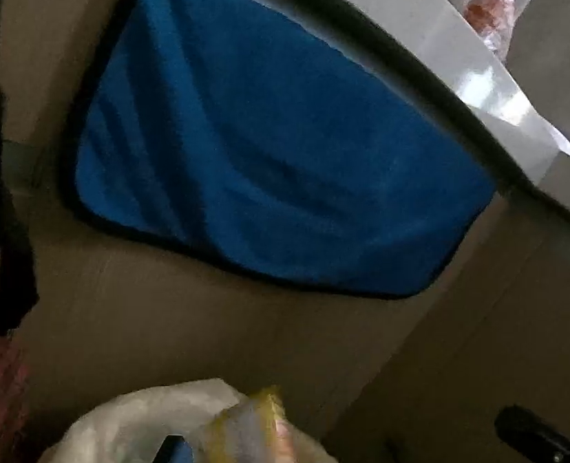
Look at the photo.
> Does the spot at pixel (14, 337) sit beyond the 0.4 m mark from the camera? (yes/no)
no
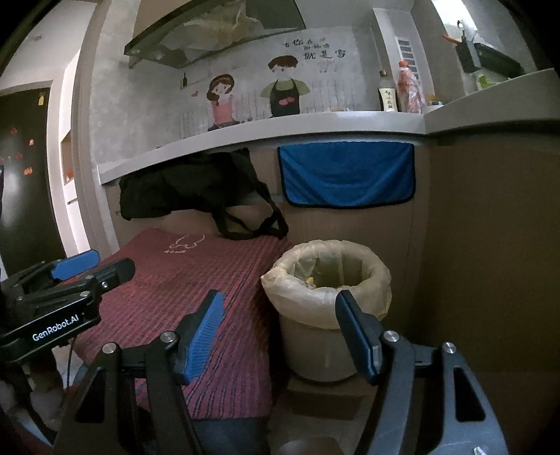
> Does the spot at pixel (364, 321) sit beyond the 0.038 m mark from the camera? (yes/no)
yes
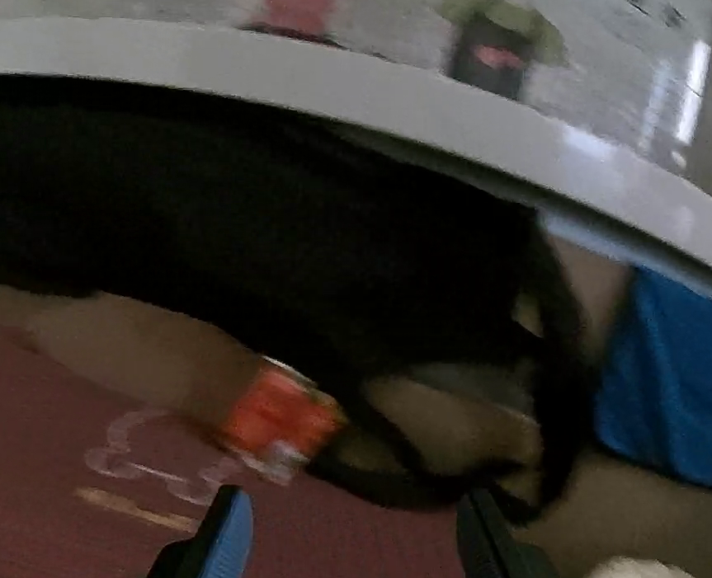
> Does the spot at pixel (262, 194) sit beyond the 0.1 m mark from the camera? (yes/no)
yes
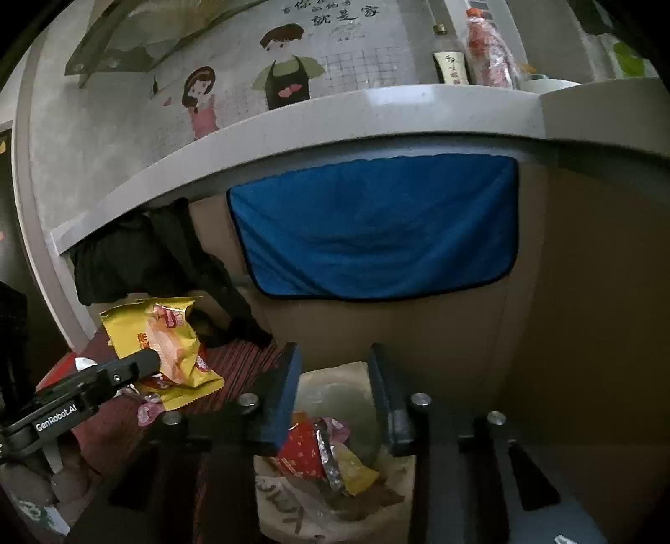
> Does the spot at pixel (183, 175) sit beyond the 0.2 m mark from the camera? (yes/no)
yes
